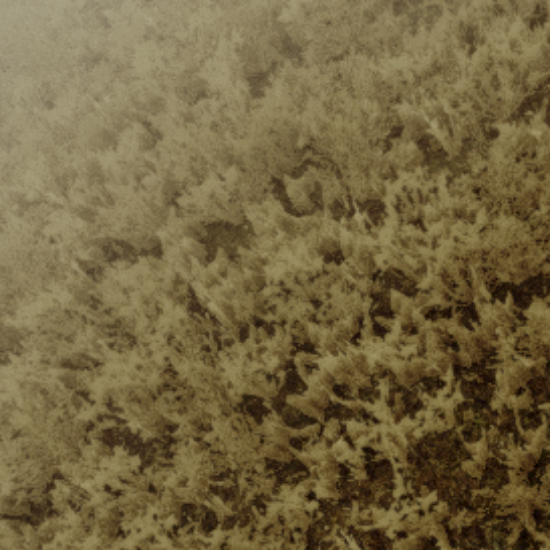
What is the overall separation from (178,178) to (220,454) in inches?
102

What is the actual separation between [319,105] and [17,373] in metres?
3.38

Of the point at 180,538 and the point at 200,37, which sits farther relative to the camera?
the point at 200,37

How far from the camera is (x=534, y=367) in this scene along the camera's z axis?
12.2 ft

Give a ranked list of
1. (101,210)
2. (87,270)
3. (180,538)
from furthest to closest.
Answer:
(87,270)
(101,210)
(180,538)

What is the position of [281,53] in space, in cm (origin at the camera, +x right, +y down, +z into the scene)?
(8, -228, 702)

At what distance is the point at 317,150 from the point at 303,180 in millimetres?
309

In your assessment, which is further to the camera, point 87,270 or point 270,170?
point 87,270

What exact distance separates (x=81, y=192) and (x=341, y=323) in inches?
160

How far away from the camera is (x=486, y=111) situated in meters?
5.22

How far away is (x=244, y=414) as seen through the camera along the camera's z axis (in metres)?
4.74

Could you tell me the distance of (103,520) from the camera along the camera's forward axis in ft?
15.0

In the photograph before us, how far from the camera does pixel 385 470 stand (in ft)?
13.1

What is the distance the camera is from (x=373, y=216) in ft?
17.0

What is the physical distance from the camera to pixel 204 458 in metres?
4.17

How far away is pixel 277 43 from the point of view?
22.9 ft

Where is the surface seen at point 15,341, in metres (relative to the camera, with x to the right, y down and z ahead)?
(-2.55, 0.68, 6.42)

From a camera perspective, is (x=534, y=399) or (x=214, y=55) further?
(x=214, y=55)

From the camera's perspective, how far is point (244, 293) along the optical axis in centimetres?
501

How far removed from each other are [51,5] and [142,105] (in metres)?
3.15

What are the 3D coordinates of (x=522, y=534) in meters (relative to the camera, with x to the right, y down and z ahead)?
(1.38, 1.45, 3.41)

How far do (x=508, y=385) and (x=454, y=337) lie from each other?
1.75 feet

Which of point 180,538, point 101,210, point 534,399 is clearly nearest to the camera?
point 534,399
